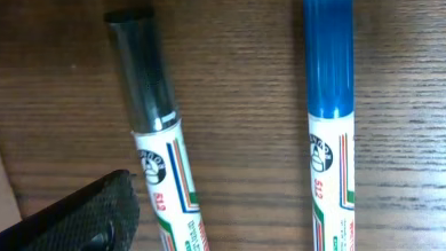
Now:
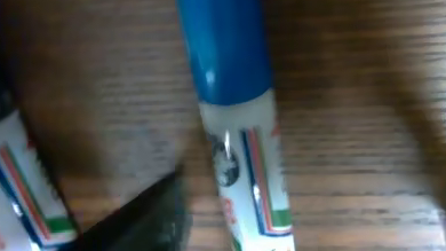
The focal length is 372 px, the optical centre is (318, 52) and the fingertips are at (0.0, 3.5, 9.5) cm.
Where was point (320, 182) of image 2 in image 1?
[373, 176]
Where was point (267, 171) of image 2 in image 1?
[348, 164]
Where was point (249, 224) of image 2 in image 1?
[333, 199]
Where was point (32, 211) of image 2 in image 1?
[184, 187]
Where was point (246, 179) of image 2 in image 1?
[336, 167]
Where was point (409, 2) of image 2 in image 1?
[442, 58]
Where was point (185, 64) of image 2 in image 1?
[297, 92]
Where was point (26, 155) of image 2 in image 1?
[184, 148]
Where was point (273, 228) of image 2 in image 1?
[347, 203]
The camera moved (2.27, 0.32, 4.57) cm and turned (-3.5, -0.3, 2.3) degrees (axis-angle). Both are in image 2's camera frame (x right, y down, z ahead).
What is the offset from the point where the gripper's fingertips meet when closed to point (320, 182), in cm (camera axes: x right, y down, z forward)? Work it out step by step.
Same point in image 1: (373, 176)
Lens distortion: small
Without the rotation = (373, 176) rotated by (3.5, 0.3, -2.3) degrees = (378, 149)
Disparity in x = 378 - 320 = 58 px
Pixels from centre = 378 - 318 = 60 px
Depth = (focal length * move right - pixels from centre * move ahead) / disparity = (372 * 2.27 - 60 * 4.57) / 58 = (844.44 - 274.2) / 58 = 570.24 / 58 = 9.8 cm
Right of the camera = (x - centre x) * depth / focal length = (320 - 318) * 9.8 / 372 = 0.1 cm
Down from the camera = (y - centre y) * depth / focal length = (182 - 52) * 9.8 / 372 = 3.4 cm
From the fingertips = (right, down, depth) - fingertips = (0.1, 3.4, 9.8) - (0.0, 3.5, 9.5) = (0.1, -0.1, 0.3) cm
Would closing now pinch that exact spot? yes
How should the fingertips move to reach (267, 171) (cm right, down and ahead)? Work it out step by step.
Same point in image 1: (348, 164)
Lens distortion: small
Without the rotation = (348, 164) rotated by (3.5, 0.3, -2.3) degrees = (353, 138)
Disparity in x = 353 - 267 = 86 px
Pixels from centre = 353 - 318 = 35 px
Depth = (focal length * move right - pixels from centre * move ahead) / disparity = (372 * 2.27 - 35 * 4.57) / 86 = (844.44 - 159.95) / 86 = 684.49 / 86 = 8.0 cm
Right of the camera = (x - centre x) * depth / focal length = (267 - 318) * 8.0 / 372 = -1.1 cm
Down from the camera = (y - centre y) * depth / focal length = (171 - 52) * 8.0 / 372 = 2.6 cm
From the fingertips = (right, down, depth) - fingertips = (-1.1, 2.6, 8.0) - (0.0, 3.5, 9.5) = (-1.1, -0.9, -1.5) cm
Would closing now pinch that exact spot? maybe
